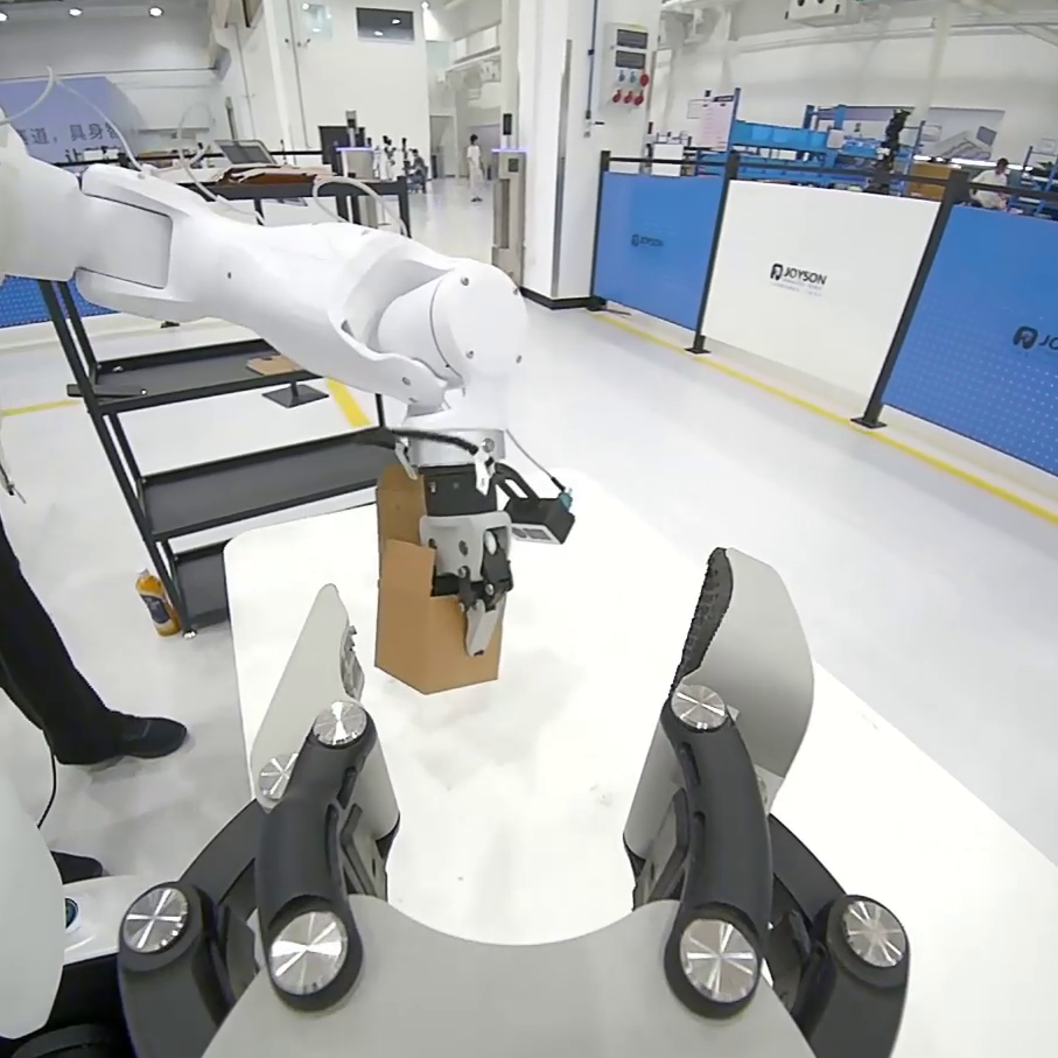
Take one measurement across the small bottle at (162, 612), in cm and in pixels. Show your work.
True size: about 18.4 cm
Opposite edges: (143, 573), (173, 635)
Apparent size = sqrt((173 - 143)^2 + (635 - 573)^2) = 69 px
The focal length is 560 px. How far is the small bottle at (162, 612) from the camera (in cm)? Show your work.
Distance = focal length * true size / apparent size = 560 * 18.4 / 69 = 149.3 cm
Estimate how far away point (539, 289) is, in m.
4.316
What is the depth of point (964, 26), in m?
3.333
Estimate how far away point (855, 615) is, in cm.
167.9
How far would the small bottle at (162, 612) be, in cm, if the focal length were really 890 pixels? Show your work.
Distance = focal length * true size / apparent size = 890 * 18.4 / 69 = 237.3 cm
